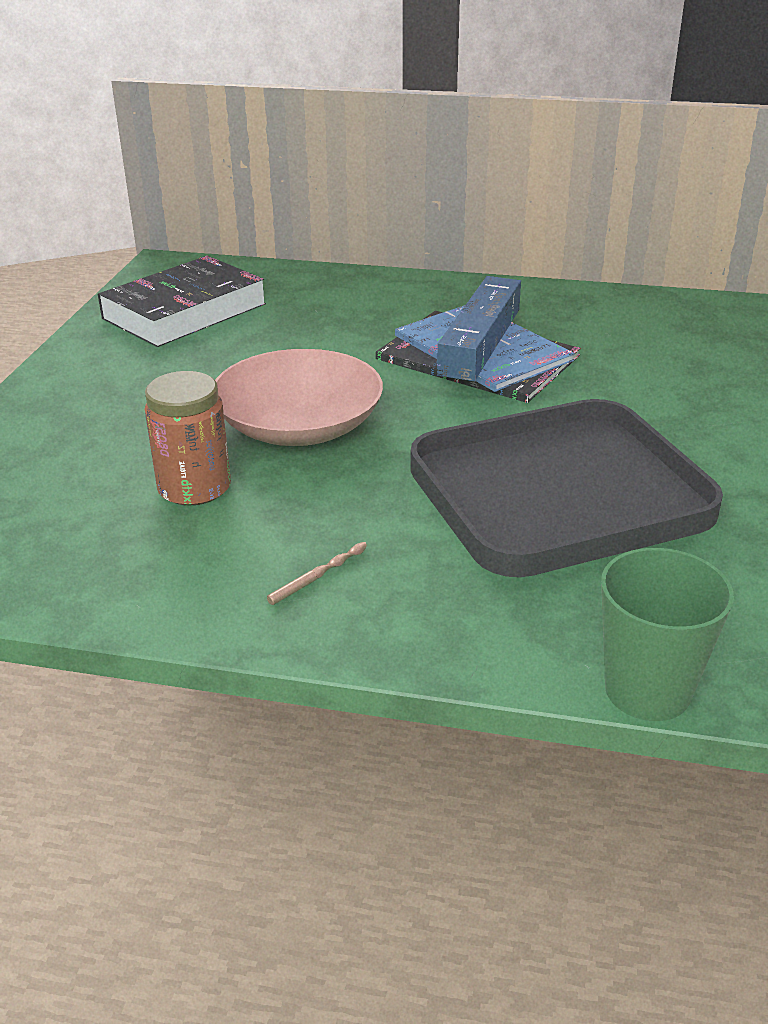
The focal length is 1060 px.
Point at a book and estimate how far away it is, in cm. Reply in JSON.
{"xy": [181, 300], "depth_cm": 133.0}
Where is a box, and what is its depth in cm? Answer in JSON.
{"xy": [478, 328], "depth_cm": 120.0}
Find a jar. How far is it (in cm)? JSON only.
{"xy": [187, 437], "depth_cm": 97.1}
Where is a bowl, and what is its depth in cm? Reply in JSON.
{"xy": [298, 395], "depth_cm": 118.5}
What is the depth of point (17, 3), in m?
3.148
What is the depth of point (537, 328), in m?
1.337
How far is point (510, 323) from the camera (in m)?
1.302
